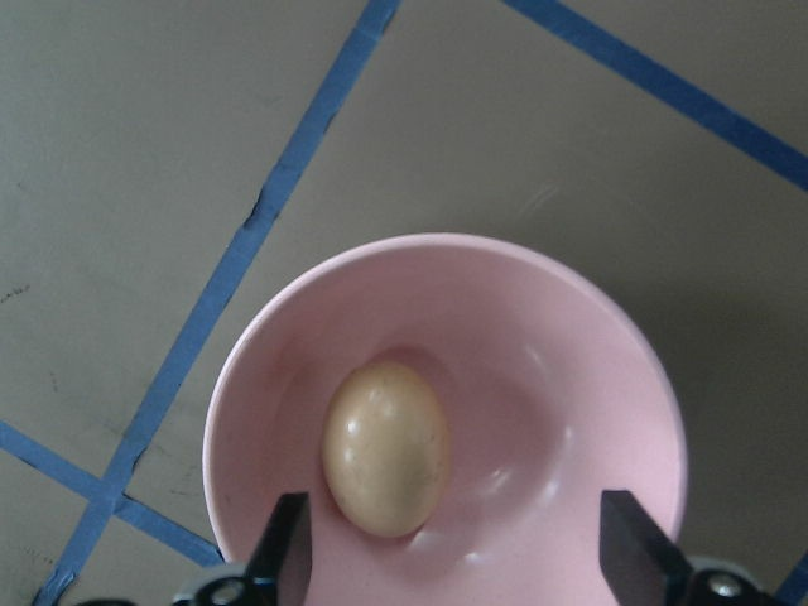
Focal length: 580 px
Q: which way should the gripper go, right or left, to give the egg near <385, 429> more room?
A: right
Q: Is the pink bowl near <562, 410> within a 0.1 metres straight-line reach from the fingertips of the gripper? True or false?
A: true
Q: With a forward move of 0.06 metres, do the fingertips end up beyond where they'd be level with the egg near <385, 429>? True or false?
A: true
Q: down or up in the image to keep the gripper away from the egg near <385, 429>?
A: down
